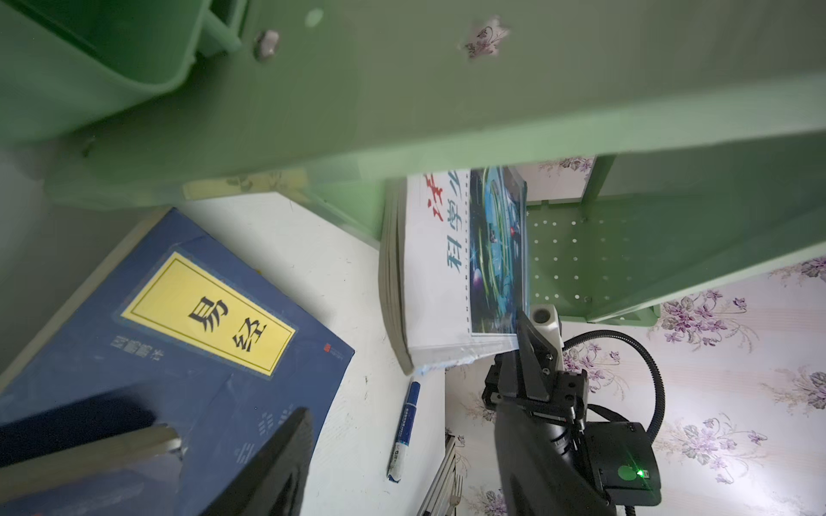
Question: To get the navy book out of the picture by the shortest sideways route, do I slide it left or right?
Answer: left

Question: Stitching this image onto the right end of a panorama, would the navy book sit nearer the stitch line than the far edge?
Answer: yes

